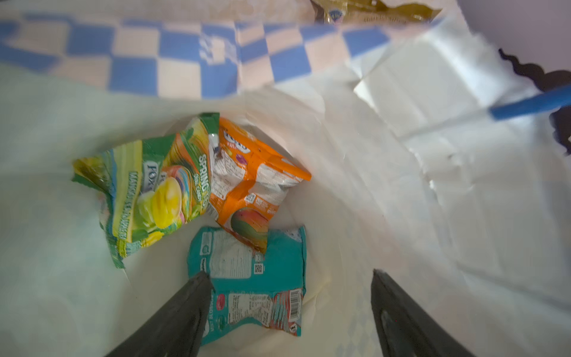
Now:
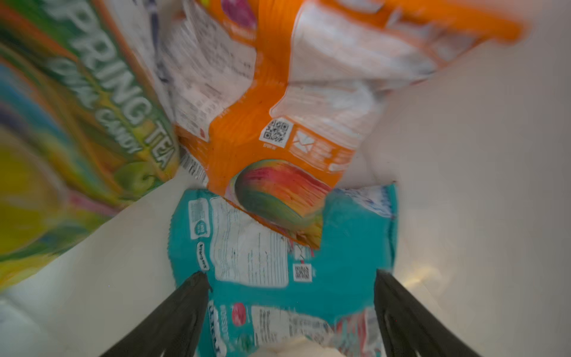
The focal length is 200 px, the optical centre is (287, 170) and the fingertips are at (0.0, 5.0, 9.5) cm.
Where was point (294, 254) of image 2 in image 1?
[255, 258]
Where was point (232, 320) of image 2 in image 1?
[216, 306]
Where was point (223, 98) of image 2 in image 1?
[232, 185]
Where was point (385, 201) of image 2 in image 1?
[299, 235]
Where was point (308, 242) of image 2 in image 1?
[260, 250]
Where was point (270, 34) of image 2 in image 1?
[250, 167]
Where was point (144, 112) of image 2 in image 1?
[206, 187]
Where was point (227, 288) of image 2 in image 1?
[216, 283]
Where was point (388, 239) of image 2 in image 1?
[301, 254]
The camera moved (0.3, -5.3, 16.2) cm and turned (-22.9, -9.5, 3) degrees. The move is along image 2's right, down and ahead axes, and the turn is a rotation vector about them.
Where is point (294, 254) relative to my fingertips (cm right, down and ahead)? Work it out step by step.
Same point in image 1: (255, 258)
Lens distortion: small
Without the rotation = (255, 258) rotated by (22.9, 9.5, -3) degrees = (292, 173)
Disparity in y = 173 - 254 = -81 px
Pixels from centre = 173 - 170 = 3 px
Depth = (focal length * move down - pixels from centre * move ahead) / disparity = (200 * (-5.3) - 3 * 16.2) / (-81) = (-1060 - 48.6) / (-81) = -1108.6 / (-81) = 13.7 cm
Right of the camera: about 0.5 cm
Down from the camera: about 5.4 cm
From the fingertips = (right, down, depth) - fingertips = (0.5, 5.4, 13.7) - (0.0, 5.0, 9.5) = (0.5, 0.4, 4.2) cm
Between the fingers? no
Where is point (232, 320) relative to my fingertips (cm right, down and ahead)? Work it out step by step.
Same point in image 1: (216, 306)
Lens distortion: small
Without the rotation = (216, 306) rotated by (22.9, 9.5, -3) degrees = (264, 209)
Disparity in y = 209 - 320 = -111 px
Pixels from centre = 209 - 170 = 39 px
Depth = (focal length * move down - pixels from centre * move ahead) / disparity = (200 * (-5.3) - 39 * 16.2) / (-111) = (-1060 - 631.8) / (-111) = -1691.8 / (-111) = 15.2 cm
Right of the camera: about -4.2 cm
Down from the camera: about 10.7 cm
From the fingertips = (right, down, depth) - fingertips = (-4.2, 10.7, 15.2) - (0.0, 5.0, 9.5) = (-4.2, 5.7, 5.7) cm
Between the fingers? no
